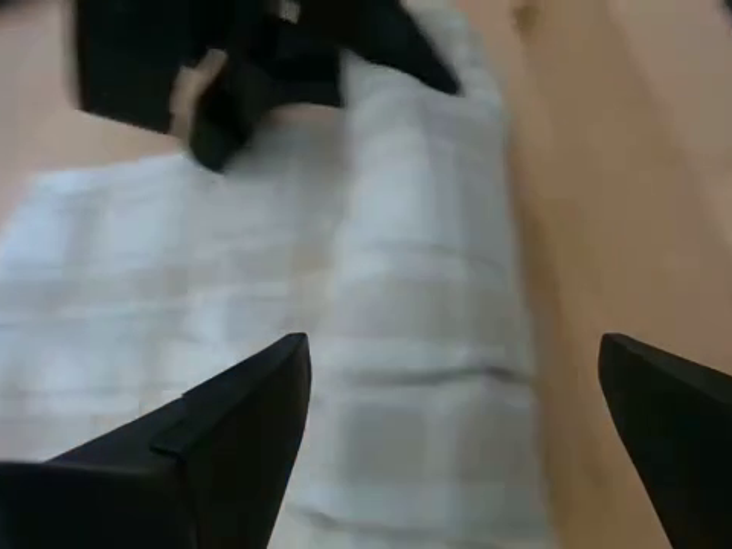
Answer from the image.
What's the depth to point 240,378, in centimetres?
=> About 8.4 centimetres
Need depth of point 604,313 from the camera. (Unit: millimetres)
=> About 182 millimetres
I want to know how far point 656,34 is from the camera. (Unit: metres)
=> About 0.231 metres
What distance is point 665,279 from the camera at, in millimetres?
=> About 179 millimetres
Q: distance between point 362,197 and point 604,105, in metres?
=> About 0.130 metres
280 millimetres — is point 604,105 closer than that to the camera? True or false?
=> True
